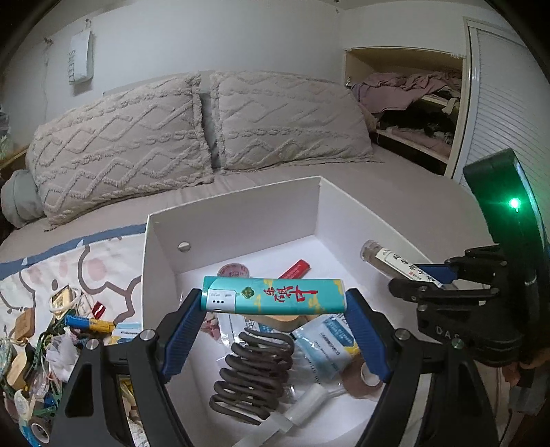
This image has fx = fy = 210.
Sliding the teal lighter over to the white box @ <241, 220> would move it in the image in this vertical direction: up.
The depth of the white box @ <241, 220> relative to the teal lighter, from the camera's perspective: farther.
